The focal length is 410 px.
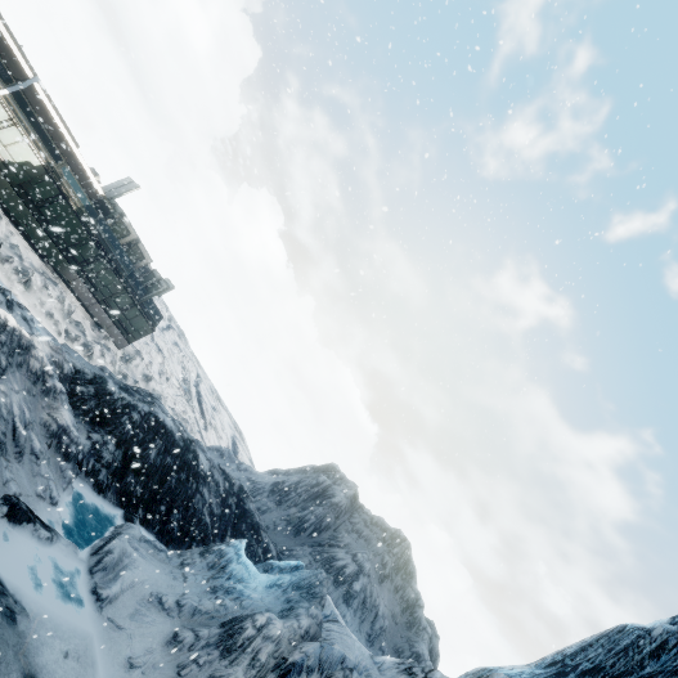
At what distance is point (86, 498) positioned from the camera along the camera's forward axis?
13081mm

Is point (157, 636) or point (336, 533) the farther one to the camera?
point (336, 533)

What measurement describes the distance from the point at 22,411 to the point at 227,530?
15.1 m

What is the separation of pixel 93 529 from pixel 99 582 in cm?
268

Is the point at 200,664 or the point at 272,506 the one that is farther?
the point at 272,506

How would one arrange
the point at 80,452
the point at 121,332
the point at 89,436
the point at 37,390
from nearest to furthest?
the point at 37,390 → the point at 80,452 → the point at 89,436 → the point at 121,332

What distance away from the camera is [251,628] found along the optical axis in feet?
35.2

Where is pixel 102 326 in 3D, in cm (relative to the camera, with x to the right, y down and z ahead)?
(-1495, -75, 2642)

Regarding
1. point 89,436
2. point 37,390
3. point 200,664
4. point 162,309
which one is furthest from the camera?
point 162,309

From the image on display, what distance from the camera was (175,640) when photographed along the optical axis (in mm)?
10312

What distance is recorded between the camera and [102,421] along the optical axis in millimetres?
15525

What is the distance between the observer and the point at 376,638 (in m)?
28.6

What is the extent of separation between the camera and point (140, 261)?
27824mm

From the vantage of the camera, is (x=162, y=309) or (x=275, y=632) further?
(x=162, y=309)

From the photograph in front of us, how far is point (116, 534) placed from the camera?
12.0m

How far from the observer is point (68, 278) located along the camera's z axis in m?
24.2

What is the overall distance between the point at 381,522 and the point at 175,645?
29.2 metres

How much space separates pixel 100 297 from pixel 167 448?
491 inches

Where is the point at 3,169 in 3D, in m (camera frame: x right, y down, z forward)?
(-16.22, -8.16, 20.52)

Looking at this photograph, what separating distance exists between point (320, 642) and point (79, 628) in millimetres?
6054

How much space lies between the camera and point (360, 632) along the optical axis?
27.9m

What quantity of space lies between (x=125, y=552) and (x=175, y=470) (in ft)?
24.3

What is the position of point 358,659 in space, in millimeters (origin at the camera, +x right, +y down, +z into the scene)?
(574, 9344, 11701)
